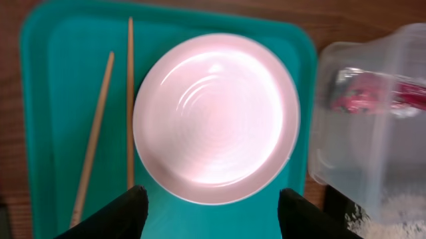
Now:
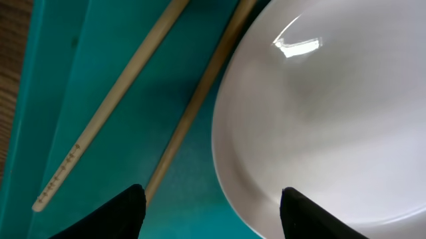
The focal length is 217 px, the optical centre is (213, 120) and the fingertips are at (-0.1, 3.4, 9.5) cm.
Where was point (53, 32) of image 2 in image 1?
[40, 156]
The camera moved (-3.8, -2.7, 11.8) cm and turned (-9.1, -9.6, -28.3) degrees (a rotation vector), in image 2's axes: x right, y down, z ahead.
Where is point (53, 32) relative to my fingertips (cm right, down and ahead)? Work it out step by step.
In image 1: (40, 156)
Lens distortion: small
Without the rotation = (40, 156) rotated by (9.1, 9.6, 28.3) degrees = (101, 51)
Parallax in x = 101 - 53 = 48 px
Pixels from centre = 101 - 213 = -112 px
Depth = (focal length * move right - pixels from centre * move ahead) / parallax = (217 * (-3.8) - (-112) * 11.8) / 48 = (-824.6 - (-1321.6)) / 48 = 497 / 48 = 10.4 cm
Right of the camera = (x - centre x) * depth / focal length = (53 - 213) * 10.4 / 217 = -7.7 cm
Down from the camera = (y - centre y) * depth / focal length = (32 - 120) * 10.4 / 217 = -4.2 cm
Offset = (right, down, depth) - fingertips = (-7.7, -4.2, 10.4) - (-0.1, 3.4, 9.5) = (-7.6, -7.6, 0.9) cm
Would the fingertips close on that exact spot? no
